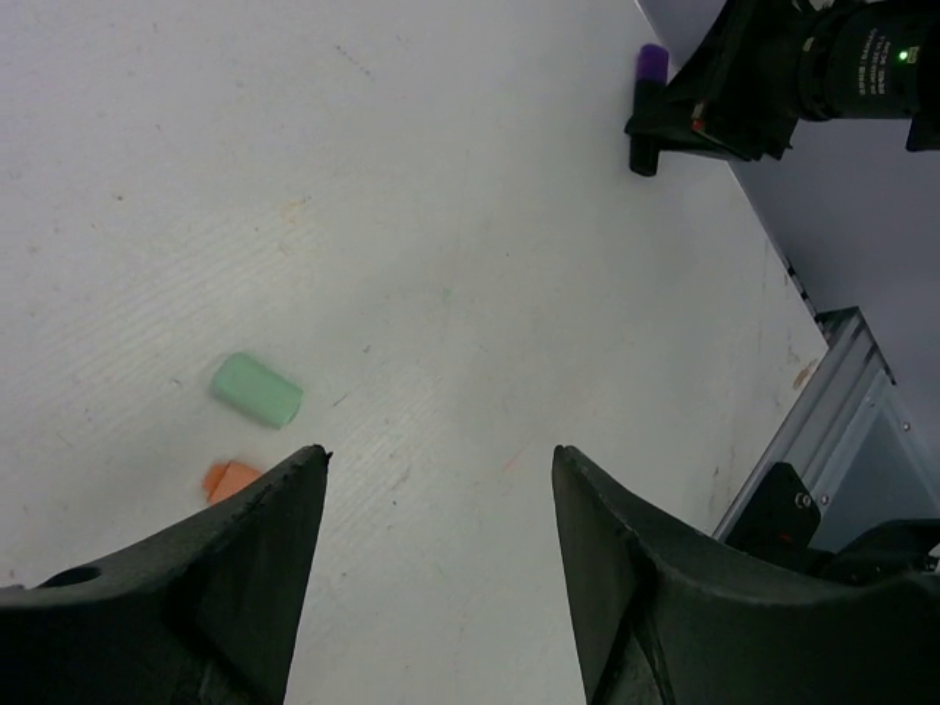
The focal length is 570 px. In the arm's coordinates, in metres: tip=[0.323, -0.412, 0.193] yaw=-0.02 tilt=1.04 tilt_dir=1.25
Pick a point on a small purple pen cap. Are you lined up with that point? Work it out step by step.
Small purple pen cap: at (654, 58)
Where the gripper would land if it went straight down: (306, 440)
Offset right in the image ≈ 0.258 m
Offset up in the image ≈ 0.300 m
Image right, in the arm's axes = (cos(yaw), sin(yaw)) = (cos(-0.02), sin(-0.02)) = (1.000, -0.020)
Image up, in the arm's axes = (-sin(yaw), cos(yaw)) = (0.020, 1.000)
Move = offset right × image right + offset up × image up = 0.258 × (1.000, -0.020) + 0.300 × (0.020, 1.000) = (0.264, 0.295) m
New position = tip + move = (0.323, -0.412) + (0.264, 0.295) = (0.587, -0.117) m
Length of the move = √(0.264² + 0.295²) = 0.396 m
Lined up (within 0.02 m)? 0.396 ≥ 0.02, so no
